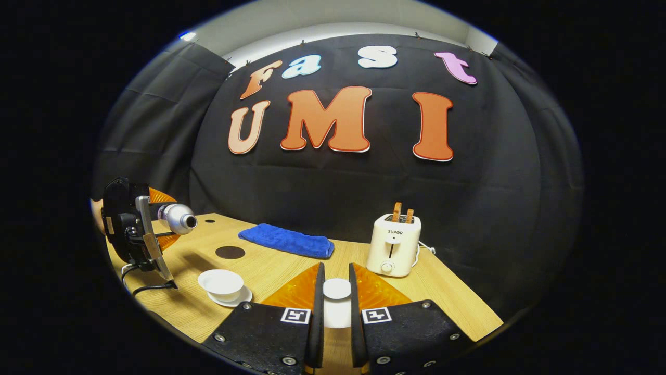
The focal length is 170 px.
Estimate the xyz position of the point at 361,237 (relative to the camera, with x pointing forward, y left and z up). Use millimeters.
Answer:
(607, -104, -199)

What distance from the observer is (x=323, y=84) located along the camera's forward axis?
0.574 meters

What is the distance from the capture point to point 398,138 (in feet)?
1.654

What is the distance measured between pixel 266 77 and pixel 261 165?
60.9cm

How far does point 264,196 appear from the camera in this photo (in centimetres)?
70.3

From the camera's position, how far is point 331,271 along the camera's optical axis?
1.320ft

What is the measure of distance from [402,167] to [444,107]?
31.1 cm

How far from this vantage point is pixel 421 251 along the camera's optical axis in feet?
1.666

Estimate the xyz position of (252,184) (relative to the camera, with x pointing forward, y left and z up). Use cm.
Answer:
(71.9, 39.2, 3.6)

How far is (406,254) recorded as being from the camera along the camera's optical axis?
1.110 feet

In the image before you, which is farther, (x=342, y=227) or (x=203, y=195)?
(x=203, y=195)

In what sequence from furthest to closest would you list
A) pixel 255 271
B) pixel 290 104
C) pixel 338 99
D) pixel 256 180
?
pixel 256 180 → pixel 290 104 → pixel 338 99 → pixel 255 271

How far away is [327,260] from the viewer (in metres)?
0.467

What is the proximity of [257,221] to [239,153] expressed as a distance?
39.8 centimetres

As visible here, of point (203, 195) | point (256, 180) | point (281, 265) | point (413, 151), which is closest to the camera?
point (281, 265)

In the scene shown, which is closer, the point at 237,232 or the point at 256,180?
the point at 237,232

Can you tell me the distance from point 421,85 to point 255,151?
0.790 meters

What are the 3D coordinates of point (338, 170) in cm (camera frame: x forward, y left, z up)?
(59.2, -1.6, 8.6)

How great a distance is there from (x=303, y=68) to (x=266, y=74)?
26.5 cm

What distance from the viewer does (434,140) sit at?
1.494ft

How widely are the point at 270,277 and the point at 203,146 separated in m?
1.044

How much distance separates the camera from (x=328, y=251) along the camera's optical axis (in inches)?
19.89

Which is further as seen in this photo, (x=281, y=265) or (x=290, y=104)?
(x=290, y=104)
